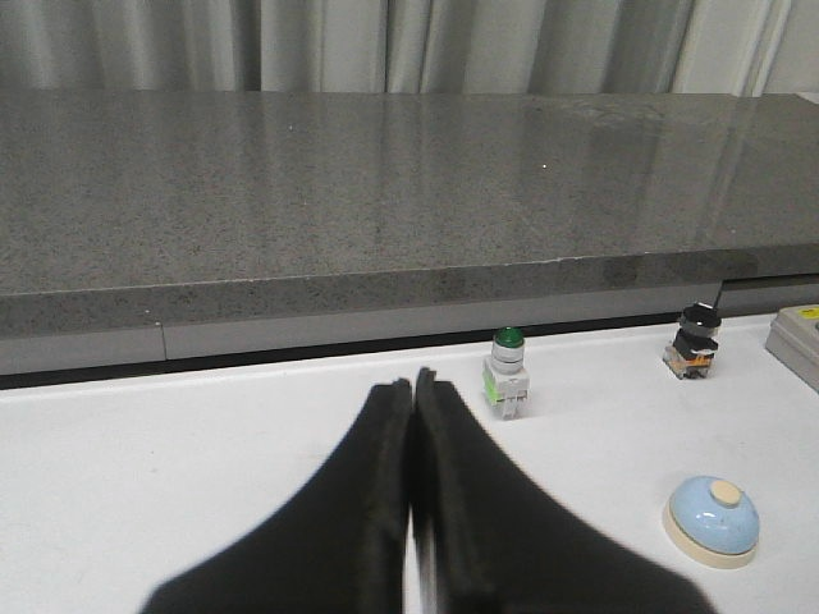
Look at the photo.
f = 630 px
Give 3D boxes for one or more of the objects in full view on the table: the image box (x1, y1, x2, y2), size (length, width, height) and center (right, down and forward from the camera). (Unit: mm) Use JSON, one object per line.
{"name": "light blue round object", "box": [671, 476, 759, 555], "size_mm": [53, 38, 38], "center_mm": [210, 151, 449]}

